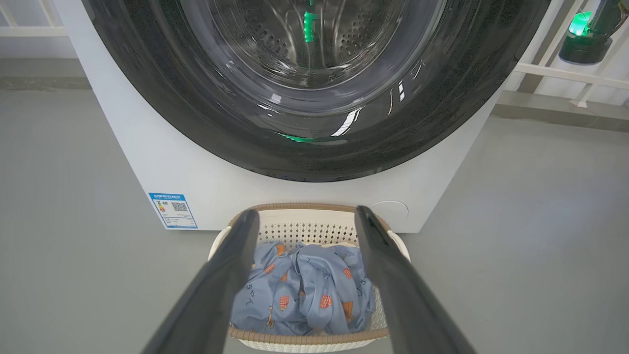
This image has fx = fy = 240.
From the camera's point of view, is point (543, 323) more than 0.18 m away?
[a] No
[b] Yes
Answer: b
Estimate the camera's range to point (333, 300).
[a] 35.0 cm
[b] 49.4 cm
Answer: a
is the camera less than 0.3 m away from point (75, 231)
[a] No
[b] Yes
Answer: a
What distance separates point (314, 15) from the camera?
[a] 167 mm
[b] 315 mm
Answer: b
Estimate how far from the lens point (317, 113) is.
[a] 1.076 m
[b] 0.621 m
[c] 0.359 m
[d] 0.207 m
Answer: c
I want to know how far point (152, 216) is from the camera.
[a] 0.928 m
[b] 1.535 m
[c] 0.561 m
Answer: c
